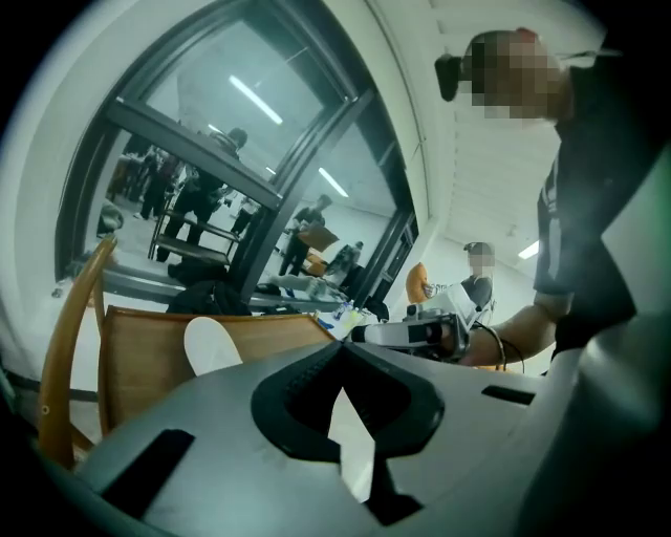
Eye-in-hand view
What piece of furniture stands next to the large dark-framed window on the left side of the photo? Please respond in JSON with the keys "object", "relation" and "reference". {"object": "wooden chair", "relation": "next to", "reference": "large dark-framed window"}
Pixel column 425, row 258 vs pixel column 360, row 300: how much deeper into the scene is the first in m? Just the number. 0.76
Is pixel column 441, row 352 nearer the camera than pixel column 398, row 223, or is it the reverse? pixel column 441, row 352
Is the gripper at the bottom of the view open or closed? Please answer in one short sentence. The gripper appears to be closed, or nearly so, as its dark jaws meet at the tip.
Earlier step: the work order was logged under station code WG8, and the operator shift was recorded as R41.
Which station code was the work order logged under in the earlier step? Station code WG8
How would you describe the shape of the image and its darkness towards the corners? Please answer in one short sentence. The image has strong fisheye distortion, and its corners fade to black.
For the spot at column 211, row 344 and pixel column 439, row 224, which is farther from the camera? pixel column 439, row 224
